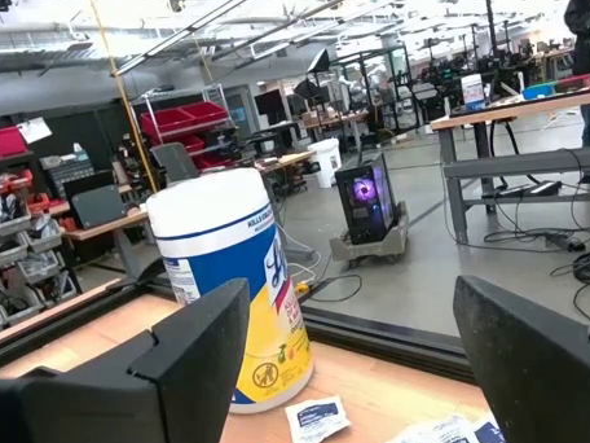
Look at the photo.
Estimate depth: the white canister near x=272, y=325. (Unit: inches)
15.0 in.
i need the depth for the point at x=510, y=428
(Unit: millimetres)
80 mm.
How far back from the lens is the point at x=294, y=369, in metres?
0.402 m.
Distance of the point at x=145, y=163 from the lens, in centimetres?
299.0 cm.
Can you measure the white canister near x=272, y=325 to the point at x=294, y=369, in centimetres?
5.5 cm.
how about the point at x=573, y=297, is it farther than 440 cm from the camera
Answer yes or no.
No.
